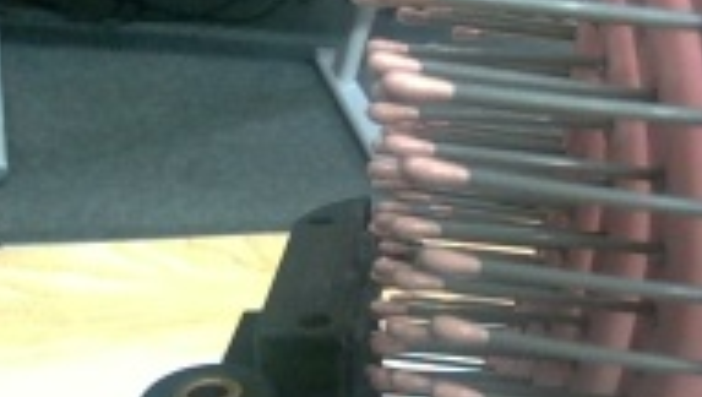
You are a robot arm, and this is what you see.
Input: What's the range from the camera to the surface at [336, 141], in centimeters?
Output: The distance from the camera to the surface at [336, 141] is 165.6 centimeters.
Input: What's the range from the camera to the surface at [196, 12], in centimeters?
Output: The distance from the camera to the surface at [196, 12] is 193.9 centimeters.
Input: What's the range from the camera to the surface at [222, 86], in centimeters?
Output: The distance from the camera to the surface at [222, 86] is 171.5 centimeters.
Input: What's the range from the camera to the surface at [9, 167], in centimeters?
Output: The distance from the camera to the surface at [9, 167] is 134.9 centimeters.
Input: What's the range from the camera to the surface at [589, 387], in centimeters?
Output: The distance from the camera to the surface at [589, 387] is 6.8 centimeters.
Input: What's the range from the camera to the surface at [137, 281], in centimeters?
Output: The distance from the camera to the surface at [137, 281] is 37.5 centimeters.
